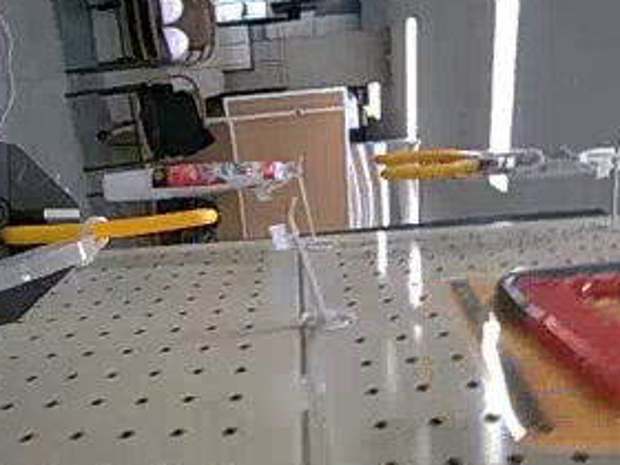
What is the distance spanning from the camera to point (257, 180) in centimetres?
48.5

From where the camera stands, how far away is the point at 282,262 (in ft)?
1.624

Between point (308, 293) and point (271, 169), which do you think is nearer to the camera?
point (308, 293)

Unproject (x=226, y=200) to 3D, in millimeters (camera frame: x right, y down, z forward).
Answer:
(-630, -241, 3586)

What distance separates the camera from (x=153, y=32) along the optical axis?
277.5 centimetres

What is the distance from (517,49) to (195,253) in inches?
110.28

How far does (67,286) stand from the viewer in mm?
462

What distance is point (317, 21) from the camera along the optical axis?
5693 mm

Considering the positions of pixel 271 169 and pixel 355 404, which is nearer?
pixel 355 404

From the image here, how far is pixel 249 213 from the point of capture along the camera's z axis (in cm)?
360.4

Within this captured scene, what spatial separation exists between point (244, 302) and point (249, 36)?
5759 millimetres

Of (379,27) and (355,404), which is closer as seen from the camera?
(355,404)

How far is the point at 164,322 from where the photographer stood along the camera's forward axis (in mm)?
383

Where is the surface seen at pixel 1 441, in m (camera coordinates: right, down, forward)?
(-0.173, 0.118, 0.255)

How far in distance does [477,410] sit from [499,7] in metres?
3.253

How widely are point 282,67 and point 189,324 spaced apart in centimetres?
577.3

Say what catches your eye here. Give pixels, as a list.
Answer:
- handle (156, 224)

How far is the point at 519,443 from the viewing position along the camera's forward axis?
0.239 m
